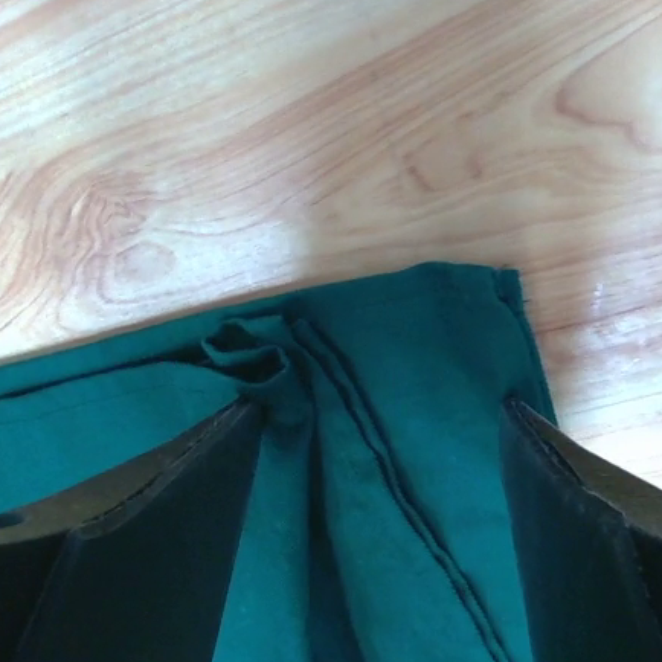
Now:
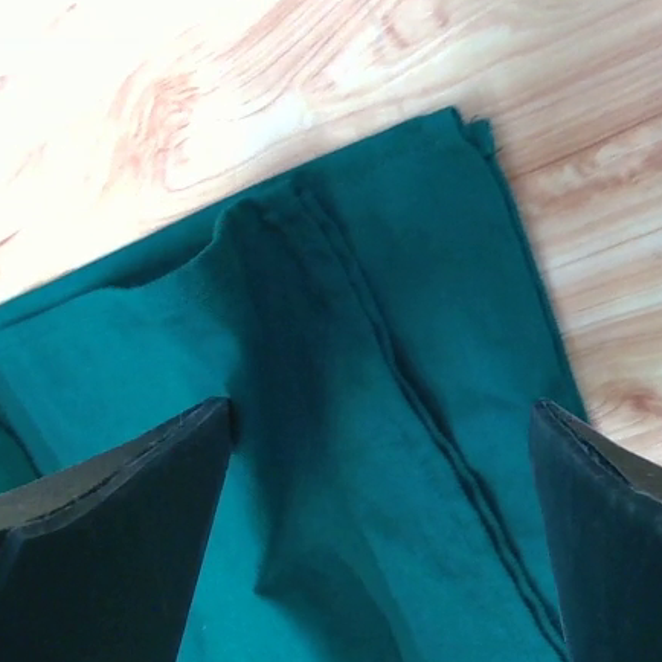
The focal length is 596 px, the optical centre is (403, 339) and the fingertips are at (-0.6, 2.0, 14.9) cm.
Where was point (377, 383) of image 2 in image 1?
[378, 505]
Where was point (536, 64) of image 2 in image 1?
[573, 232]
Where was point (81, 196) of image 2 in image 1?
out of view
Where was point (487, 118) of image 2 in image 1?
[517, 274]
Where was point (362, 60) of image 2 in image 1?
[375, 196]
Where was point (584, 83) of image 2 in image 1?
[619, 256]
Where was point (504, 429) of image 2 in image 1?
[499, 538]
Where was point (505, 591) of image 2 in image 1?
out of view
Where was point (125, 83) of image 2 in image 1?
[42, 170]
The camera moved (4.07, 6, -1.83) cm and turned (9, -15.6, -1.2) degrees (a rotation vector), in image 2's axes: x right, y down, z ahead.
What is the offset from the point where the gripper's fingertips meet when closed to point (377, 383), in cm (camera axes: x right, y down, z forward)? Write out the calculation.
Same point in image 1: (378, 505)
Lens distortion: small
Without the rotation = (378, 505) rotated by (-9, 15.6, 1.2) degrees = (542, 619)
Shift in y = 619 - 383 = 236 px
Pixels from centre = 619 - 339 = 280 px
Depth = (focal length × move down - pixels from centre × move ahead) / shift = (596 × 6 - 280 × (-1.83)) / 236 = (3576 - (-512.4)) / 236 = 4088.4 / 236 = 17.3 cm
Right of the camera = (x - centre x) × depth / focal length = (377 - 403) × 17.3 / 596 = -0.8 cm
Down from the camera = (y - centre y) × depth / focal length = (383 - 339) × 17.3 / 596 = 1.3 cm
Offset = (right, down, depth) - fingertips = (-0.8, 1.3, 17.3) - (-0.6, 2.0, 14.9) = (-0.2, -0.7, 2.4) cm
Between the fingers? no
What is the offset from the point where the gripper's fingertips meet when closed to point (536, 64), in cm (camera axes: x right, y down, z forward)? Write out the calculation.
Same point in image 1: (573, 232)
Lens distortion: small
Without the rotation = (573, 232) rotated by (-9, 15.6, 1.2) degrees = (766, 326)
Shift in y = 326 - 64 = 262 px
Pixels from centre = 326 - 339 = -13 px
Depth = (focal length × move down - pixels from centre × move ahead) / shift = (596 × 6 - (-13) × (-1.83)) / 262 = (3576 - 23.79) / 262 = 3552.21 / 262 = 13.6 cm
Right of the camera = (x - centre x) × depth / focal length = (536 - 403) × 13.6 / 596 = 3.0 cm
Down from the camera = (y - centre y) × depth / focal length = (64 - 339) × 13.6 / 596 = -6.3 cm
Offset = (right, down, depth) - fingertips = (3.0, -6.3, 13.6) - (-0.6, 2.0, 14.9) = (3.6, -8.3, -1.3) cm
Between the fingers? no
